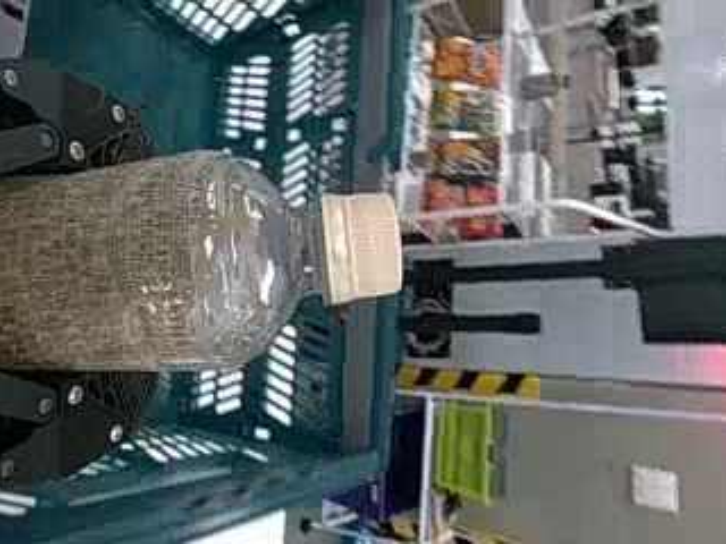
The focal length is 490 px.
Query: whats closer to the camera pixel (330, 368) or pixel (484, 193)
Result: Pretty sure it's pixel (330, 368).
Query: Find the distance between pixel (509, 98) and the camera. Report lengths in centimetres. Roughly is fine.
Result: It's 127 centimetres away.
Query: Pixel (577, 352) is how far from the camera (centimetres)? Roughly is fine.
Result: It's roughly 197 centimetres from the lens.
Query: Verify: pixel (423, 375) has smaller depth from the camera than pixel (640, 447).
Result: no
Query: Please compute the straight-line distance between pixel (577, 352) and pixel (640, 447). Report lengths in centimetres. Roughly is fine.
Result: Best guess: 39 centimetres.
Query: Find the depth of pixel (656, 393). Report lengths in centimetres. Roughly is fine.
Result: The camera is 180 centimetres from pixel (656, 393).
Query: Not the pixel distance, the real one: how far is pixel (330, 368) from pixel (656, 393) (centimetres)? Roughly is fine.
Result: My estimate is 179 centimetres.
